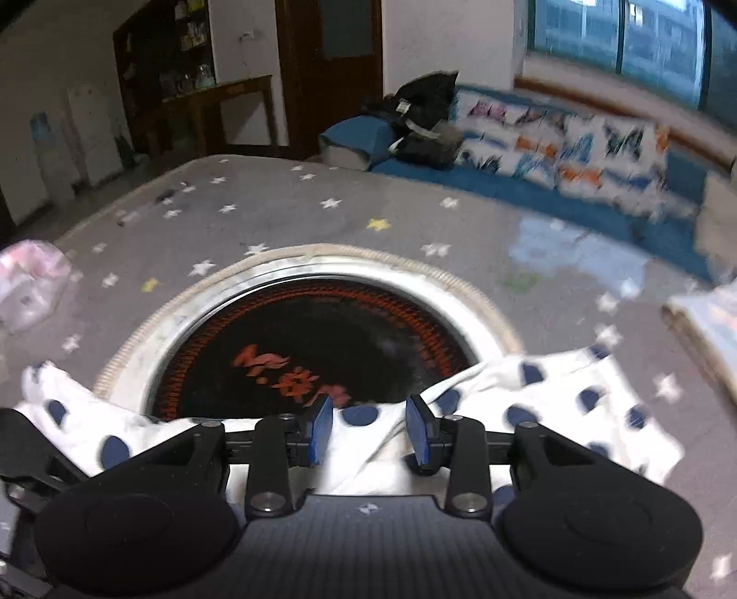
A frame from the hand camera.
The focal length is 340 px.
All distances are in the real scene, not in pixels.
### What's the straight distance from pixel <225, 52> over to pixel <452, 70>?
2.08 metres

### Quick one: pixel <452, 70> or pixel <534, 157>, which is farther out from the camera?
Pixel <452, 70>

### Depth reading at pixel <225, 52>?
2.18 metres

### Pixel <147, 122> — depth?
3.08 metres

### Pixel <606, 195> is less than 0.49 metres from camera, true?
Nope

